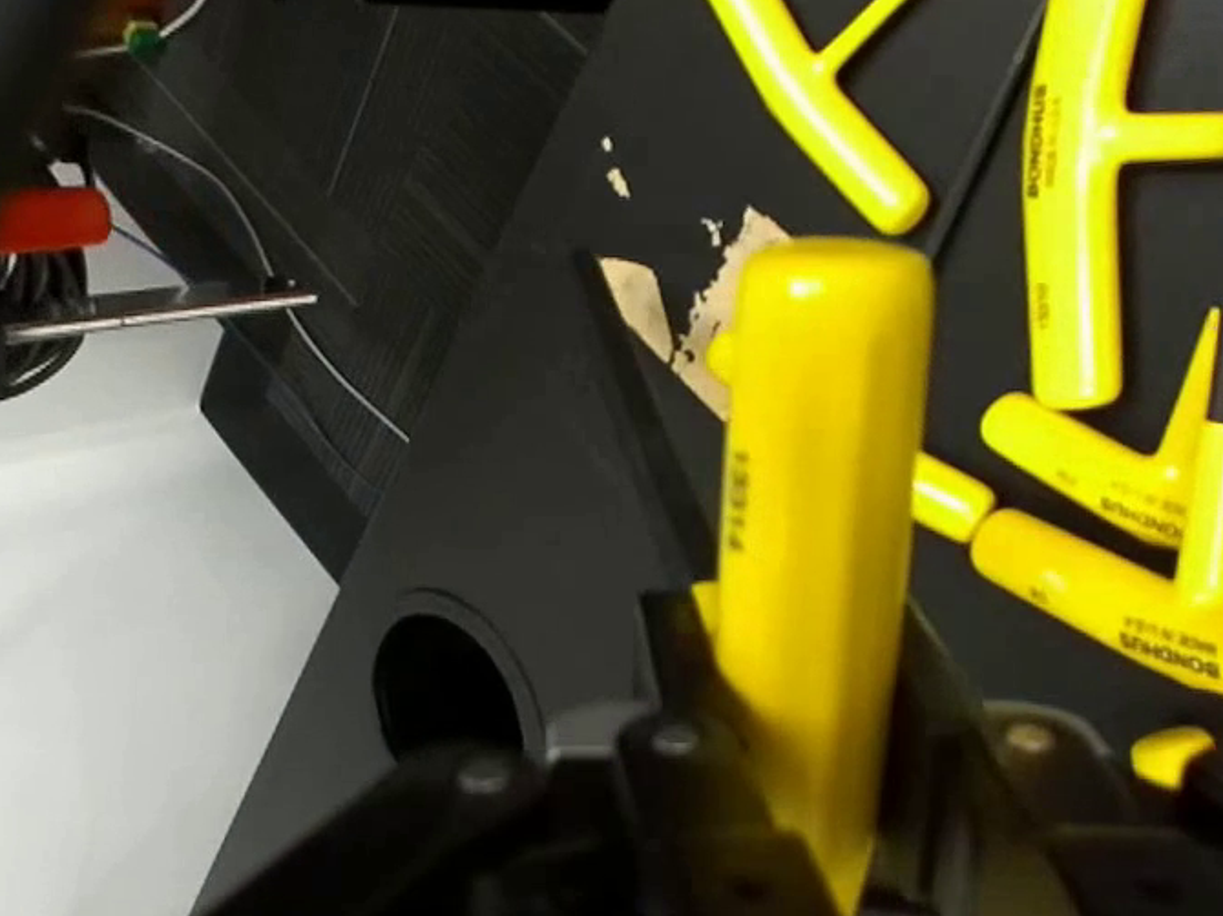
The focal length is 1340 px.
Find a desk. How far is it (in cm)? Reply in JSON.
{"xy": [519, 458], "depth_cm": 39.9}
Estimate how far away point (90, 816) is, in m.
1.30
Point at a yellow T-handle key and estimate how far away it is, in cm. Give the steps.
Location: (822, 477)
Edge pixels: (718, 570), (907, 586)
Span in the image = √((907 − 718)² + (586 − 570)²) = 190 px
True span ≈ 2.0 cm
Distance = focal length × true span / span in the image = 1340 × 2.0 / 190 = 14.1 cm
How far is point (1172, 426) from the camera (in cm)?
25.7
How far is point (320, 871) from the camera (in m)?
0.11
